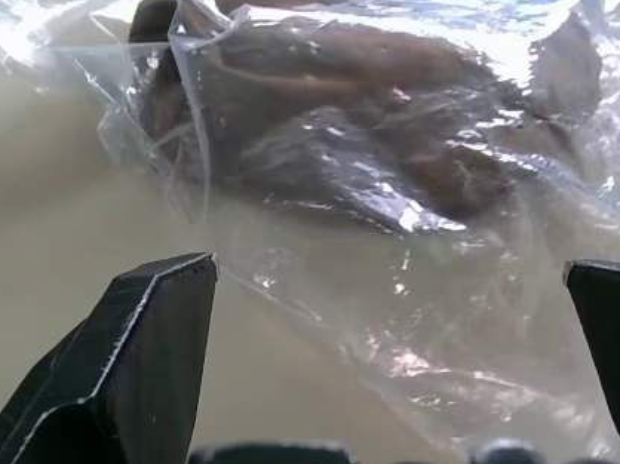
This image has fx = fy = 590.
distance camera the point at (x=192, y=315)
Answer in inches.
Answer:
3.4 in.
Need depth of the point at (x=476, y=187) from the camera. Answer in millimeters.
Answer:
159 mm.
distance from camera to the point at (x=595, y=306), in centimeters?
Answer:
8.8 cm.
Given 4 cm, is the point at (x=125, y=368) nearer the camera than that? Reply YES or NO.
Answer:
NO.
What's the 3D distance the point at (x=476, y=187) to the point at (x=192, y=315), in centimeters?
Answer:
9.9 cm.
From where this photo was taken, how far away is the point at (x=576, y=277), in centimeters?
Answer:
9.5 cm.
